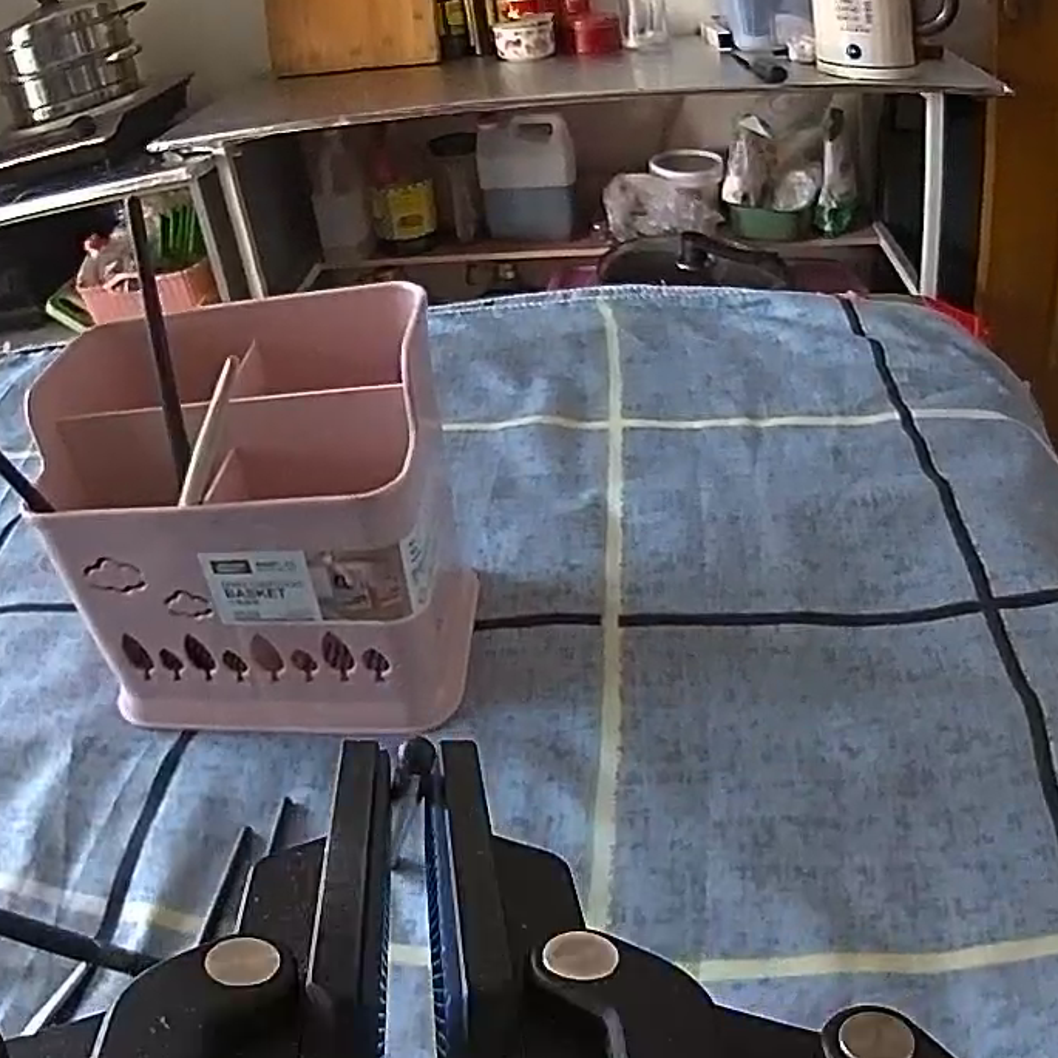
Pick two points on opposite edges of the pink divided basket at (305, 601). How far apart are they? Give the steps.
Real span ≈ 17.3 cm
Edges: (212, 306), (283, 729)
Apparent span = √((283 − 212)² + (729 − 306)²) = 429 px
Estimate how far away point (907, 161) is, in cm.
129.1
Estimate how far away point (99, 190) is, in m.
1.302
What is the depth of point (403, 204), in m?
1.599
